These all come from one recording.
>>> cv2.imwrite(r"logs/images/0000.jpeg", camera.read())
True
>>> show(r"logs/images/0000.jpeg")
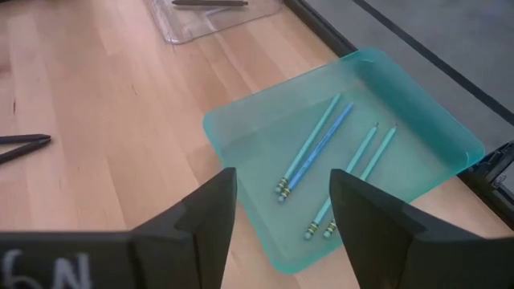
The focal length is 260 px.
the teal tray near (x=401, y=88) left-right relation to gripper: right
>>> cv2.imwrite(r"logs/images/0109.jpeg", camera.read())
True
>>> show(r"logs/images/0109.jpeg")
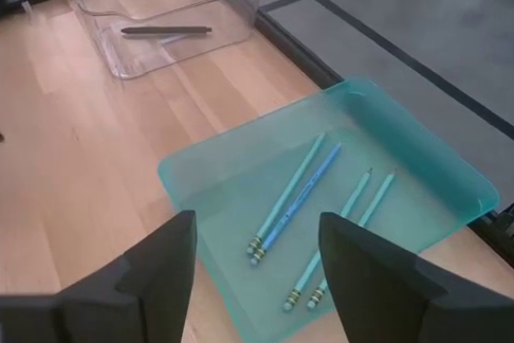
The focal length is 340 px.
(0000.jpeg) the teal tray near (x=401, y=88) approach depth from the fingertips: 24.5 centimetres
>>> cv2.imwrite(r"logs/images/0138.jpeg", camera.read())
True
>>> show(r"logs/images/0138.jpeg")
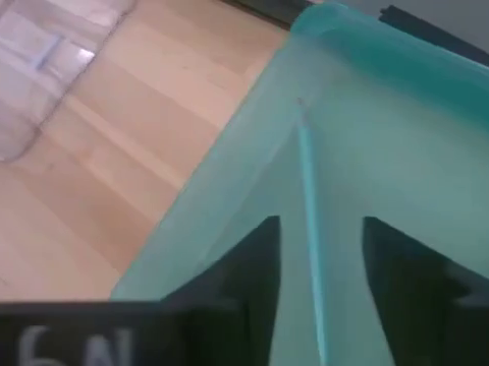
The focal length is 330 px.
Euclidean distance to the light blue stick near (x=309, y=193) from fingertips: 12.4 centimetres
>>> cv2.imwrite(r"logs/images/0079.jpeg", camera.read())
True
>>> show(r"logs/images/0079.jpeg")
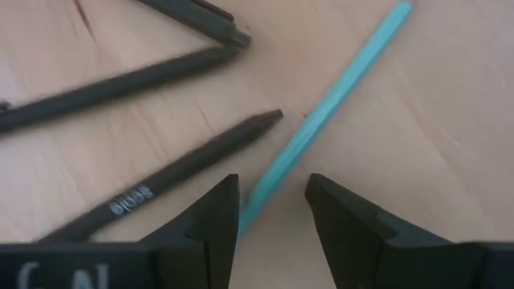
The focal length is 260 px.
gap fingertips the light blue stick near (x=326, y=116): 3.5 centimetres
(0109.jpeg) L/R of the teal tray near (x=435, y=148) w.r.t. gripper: right
